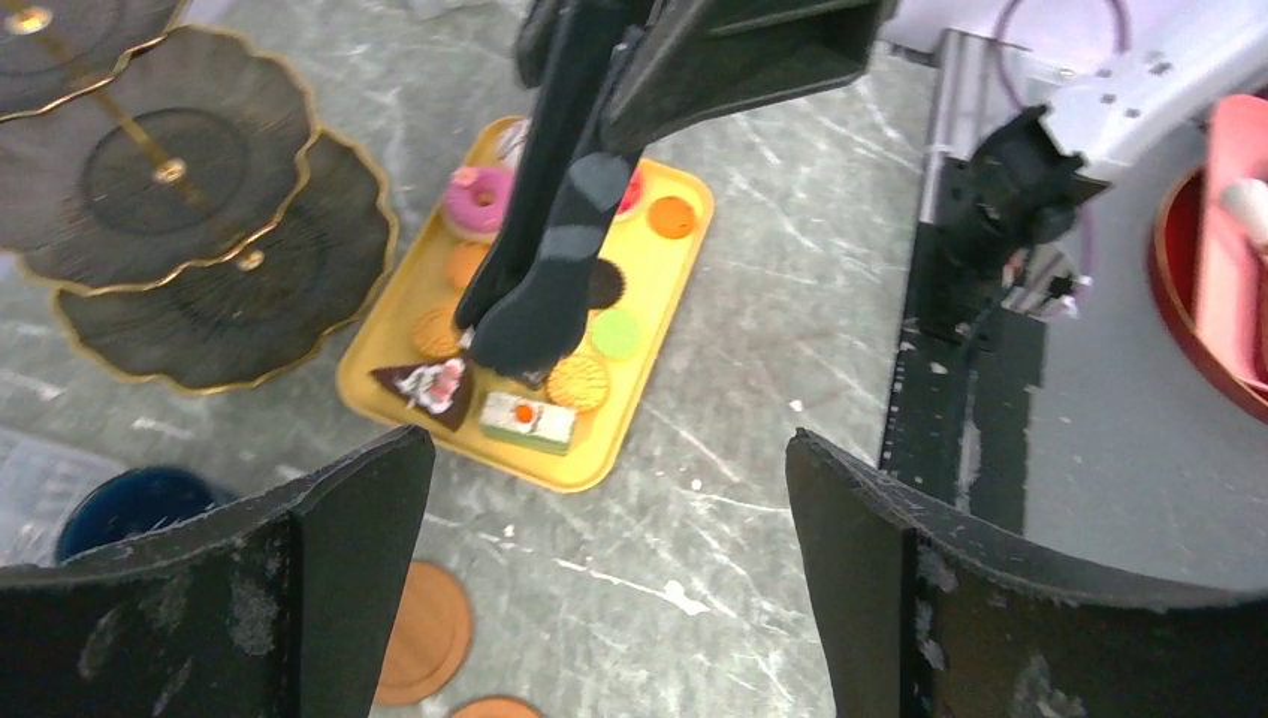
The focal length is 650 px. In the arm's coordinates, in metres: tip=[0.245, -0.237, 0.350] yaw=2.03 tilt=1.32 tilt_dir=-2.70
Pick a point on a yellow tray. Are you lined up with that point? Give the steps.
Yellow tray: pixel (654, 258)
Going straight down, the gripper lands at: (590, 588)
Error right in the image ~ 0.044 m
Error up in the image ~ 0.273 m
Image right, in the arm's axes = (cos(yaw), sin(yaw)) = (cos(2.03), sin(2.03)) = (-0.443, 0.896)
Image up, in the arm's axes = (-sin(yaw), cos(yaw)) = (-0.896, -0.443)
Move = error right * image right + error up * image up = 0.044 * (-0.443, 0.896) + 0.273 * (-0.896, -0.443) = (-0.264, -0.082) m
New position = tip + move = (0.245, -0.237) + (-0.264, -0.082) = (-0.019, -0.319) m
Length of the move = sqrt((-0.264)**2 + (-0.082)**2) = 0.276 m
Lined up (within 0.02 m)? 0.276 >= 0.02, so no
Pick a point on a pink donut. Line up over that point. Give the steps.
Pink donut: pixel (477, 193)
Going straight down, the gripper lands at: (590, 588)
Error right in the image ~ -0.107 m
Error up in the image ~ 0.309 m
Image right, in the arm's axes = (cos(yaw), sin(yaw)) = (cos(2.03), sin(2.03)) = (-0.443, 0.896)
Image up, in the arm's axes = (-sin(yaw), cos(yaw)) = (-0.896, -0.443)
Move = error right * image right + error up * image up = -0.107 * (-0.443, 0.896) + 0.309 * (-0.896, -0.443) = (-0.229, -0.233) m
New position = tip + move = (0.245, -0.237) + (-0.229, -0.233) = (0.016, -0.470) m
Length of the move = sqrt((-0.229)**2 + (-0.233)**2) = 0.327 m
Lined up before the move (within 0.02 m)? 0.327 >= 0.02, so no
